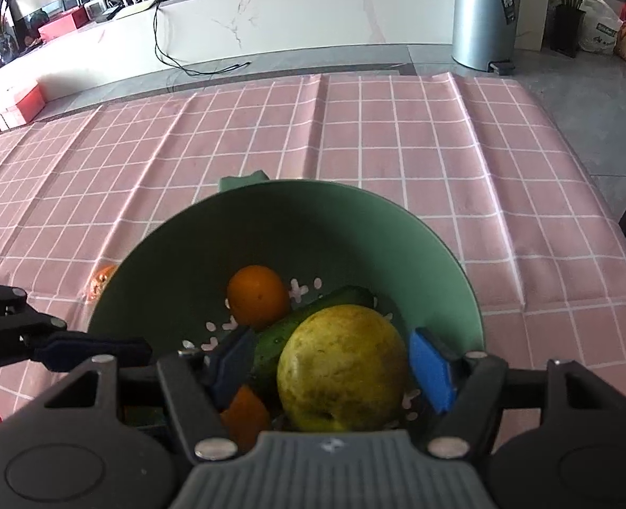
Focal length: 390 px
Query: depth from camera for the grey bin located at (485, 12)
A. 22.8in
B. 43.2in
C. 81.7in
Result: B
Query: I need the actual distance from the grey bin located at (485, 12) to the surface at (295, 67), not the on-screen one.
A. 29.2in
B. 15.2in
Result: A
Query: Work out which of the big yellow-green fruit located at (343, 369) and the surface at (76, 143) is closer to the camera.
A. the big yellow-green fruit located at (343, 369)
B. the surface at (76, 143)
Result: A
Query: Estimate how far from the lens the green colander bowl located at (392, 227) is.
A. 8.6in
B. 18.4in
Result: A
